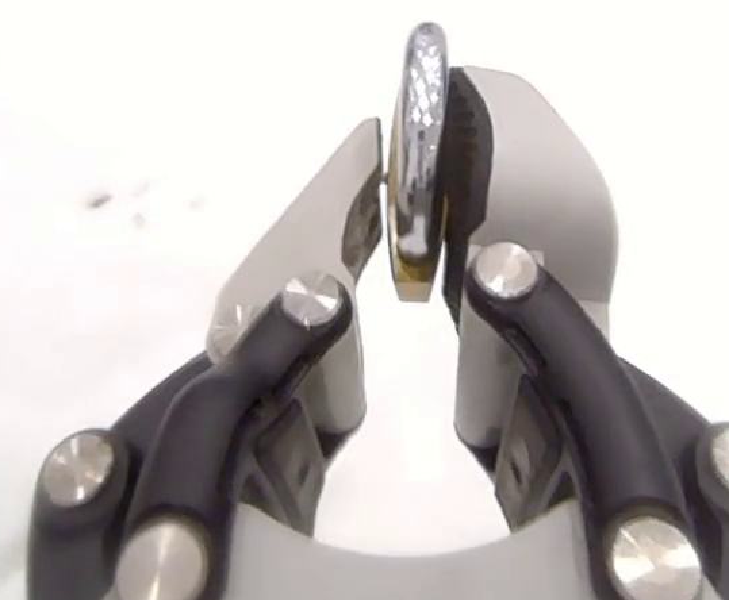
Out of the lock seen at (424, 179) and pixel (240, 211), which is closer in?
the lock seen at (424, 179)
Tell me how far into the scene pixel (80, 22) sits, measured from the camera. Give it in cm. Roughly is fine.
38cm
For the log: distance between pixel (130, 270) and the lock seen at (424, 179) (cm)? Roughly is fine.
23cm
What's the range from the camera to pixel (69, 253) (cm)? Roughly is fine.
31cm
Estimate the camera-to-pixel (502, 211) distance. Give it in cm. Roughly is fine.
10cm
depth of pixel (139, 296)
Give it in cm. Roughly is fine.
30cm
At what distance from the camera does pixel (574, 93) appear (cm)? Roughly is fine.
35cm
